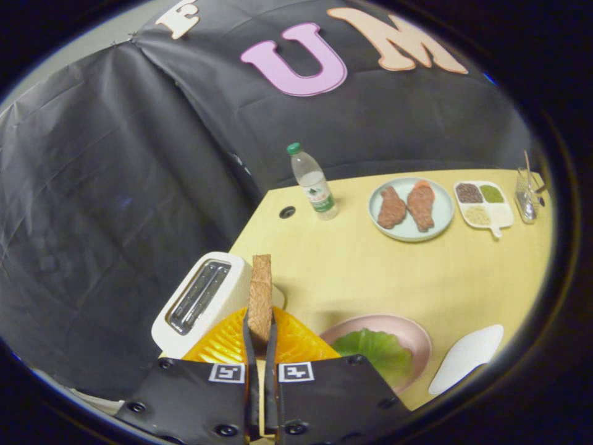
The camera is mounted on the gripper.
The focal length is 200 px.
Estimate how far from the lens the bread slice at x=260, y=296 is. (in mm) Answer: Maybe 116 millimeters.
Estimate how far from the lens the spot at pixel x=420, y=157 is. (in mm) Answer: Maybe 522 millimeters.
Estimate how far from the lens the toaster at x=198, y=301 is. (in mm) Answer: Maybe 239 millimeters.
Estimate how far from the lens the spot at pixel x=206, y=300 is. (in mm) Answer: Maybe 237 millimeters.
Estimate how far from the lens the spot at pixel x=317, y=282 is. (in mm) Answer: Maybe 384 millimeters.
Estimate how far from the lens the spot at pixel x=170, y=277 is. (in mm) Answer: Maybe 594 millimeters.
